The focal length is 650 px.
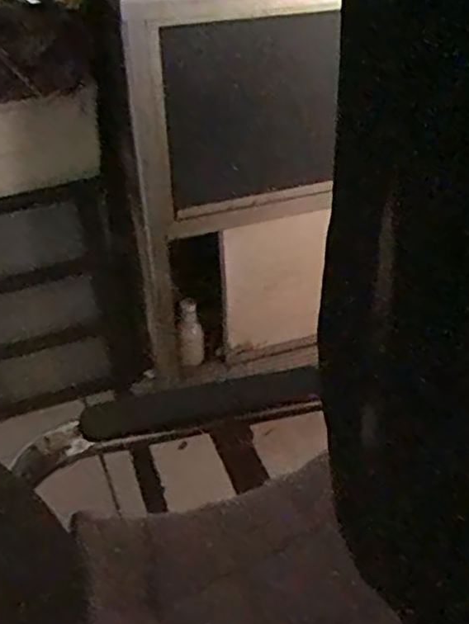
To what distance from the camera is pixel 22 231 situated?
1.162 meters

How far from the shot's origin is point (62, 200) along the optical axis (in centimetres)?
117.6

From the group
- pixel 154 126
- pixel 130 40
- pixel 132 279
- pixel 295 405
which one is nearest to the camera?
pixel 295 405

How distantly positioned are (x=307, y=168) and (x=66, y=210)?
451 millimetres

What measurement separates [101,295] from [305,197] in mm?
516

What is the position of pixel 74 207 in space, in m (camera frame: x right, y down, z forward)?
(-0.290, -0.192, 1.197)

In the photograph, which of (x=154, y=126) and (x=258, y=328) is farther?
(x=258, y=328)

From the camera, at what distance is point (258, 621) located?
24.42 inches

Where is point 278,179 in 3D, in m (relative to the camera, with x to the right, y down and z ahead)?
(0.071, -0.212, 1.024)

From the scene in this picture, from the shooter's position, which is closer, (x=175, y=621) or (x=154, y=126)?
(x=175, y=621)

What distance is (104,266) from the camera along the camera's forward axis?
1323mm

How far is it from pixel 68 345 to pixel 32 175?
42.0 cm

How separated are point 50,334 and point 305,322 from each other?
0.522 meters

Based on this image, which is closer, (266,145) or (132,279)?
(266,145)

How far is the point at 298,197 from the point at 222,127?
0.216m

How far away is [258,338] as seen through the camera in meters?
1.266

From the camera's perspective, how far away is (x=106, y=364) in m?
1.508

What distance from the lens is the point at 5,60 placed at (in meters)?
0.901

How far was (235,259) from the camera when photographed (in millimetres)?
1149

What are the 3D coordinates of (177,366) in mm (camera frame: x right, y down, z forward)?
(-106, 102, 1248)

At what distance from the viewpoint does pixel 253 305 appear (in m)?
1.220

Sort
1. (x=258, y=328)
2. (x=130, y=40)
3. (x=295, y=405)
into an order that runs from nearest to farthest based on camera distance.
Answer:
(x=295, y=405) < (x=130, y=40) < (x=258, y=328)

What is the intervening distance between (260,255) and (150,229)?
0.799ft
